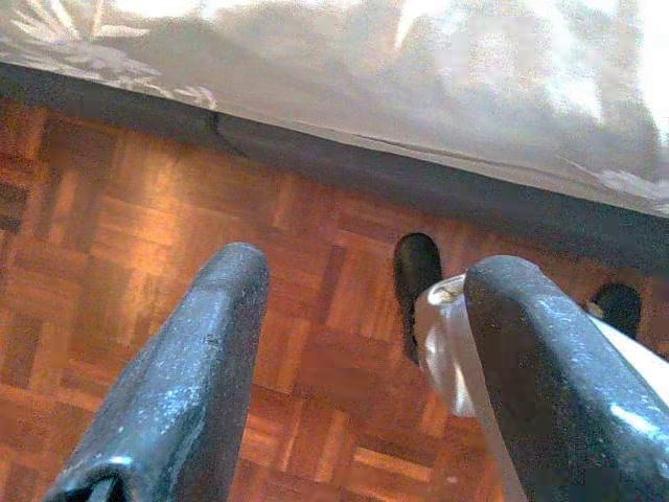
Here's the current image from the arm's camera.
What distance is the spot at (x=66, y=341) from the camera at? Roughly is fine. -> About 73 cm
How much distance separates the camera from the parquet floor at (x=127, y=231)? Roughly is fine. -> About 71 cm
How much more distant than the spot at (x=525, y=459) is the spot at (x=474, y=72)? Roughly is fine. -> About 17 cm
